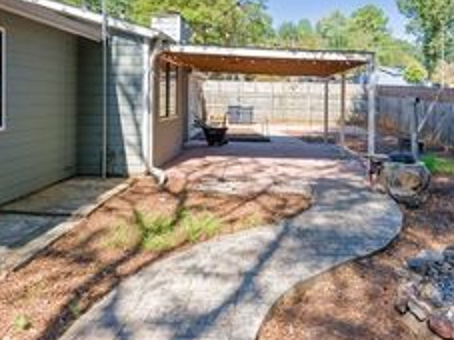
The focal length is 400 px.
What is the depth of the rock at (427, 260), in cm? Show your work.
Edges: (409, 270), (440, 252)
Real size ~ 30.1 cm
Size in the image = sqrt((440 - 409)**2 + (270 - 252)**2) = 36 px
Depth = focal length * real size / size in the image = 400 * 30.1 / 36 = 334.4 cm
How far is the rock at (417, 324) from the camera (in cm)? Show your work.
Edges: (401, 317), (430, 333)
Real size ~ 21.8 cm
Size in the image = sqrt((430 - 401)**2 + (333 - 317)**2) = 33 px
Depth = focal length * real size / size in the image = 400 * 21.8 / 33 = 264.2 cm
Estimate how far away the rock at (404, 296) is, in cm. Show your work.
Edges: (403, 283), (402, 314)
Real size ~ 21.8 cm
Size in the image = sqrt((403 - 402)**2 + (314 - 283)**2) = 31 px
Depth = focal length * real size / size in the image = 400 * 21.8 / 31 = 281.3 cm
